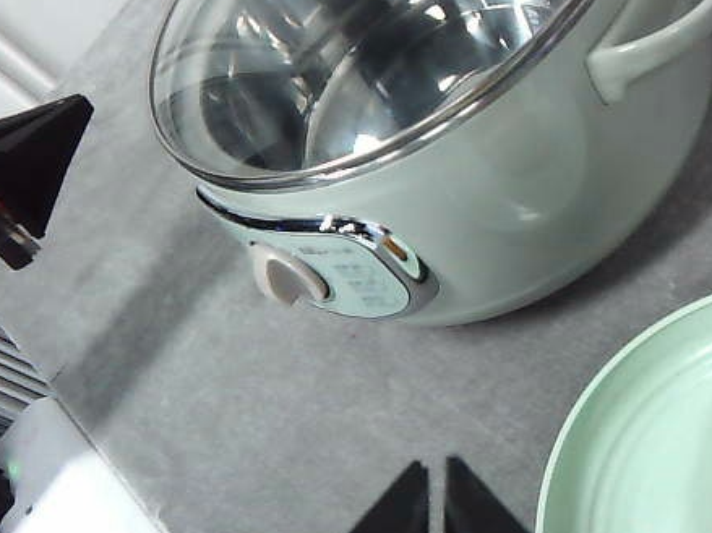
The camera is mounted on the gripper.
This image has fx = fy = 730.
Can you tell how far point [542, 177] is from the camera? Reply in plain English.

Point [542, 177] sits about 27.3cm away.

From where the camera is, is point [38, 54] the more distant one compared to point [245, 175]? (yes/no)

Yes.

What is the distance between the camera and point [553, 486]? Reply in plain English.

It's roughly 27.6cm from the lens.

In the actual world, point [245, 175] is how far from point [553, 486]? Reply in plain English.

About 17.5cm, straight-line.

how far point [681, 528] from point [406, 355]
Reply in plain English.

It's about 16.2cm.

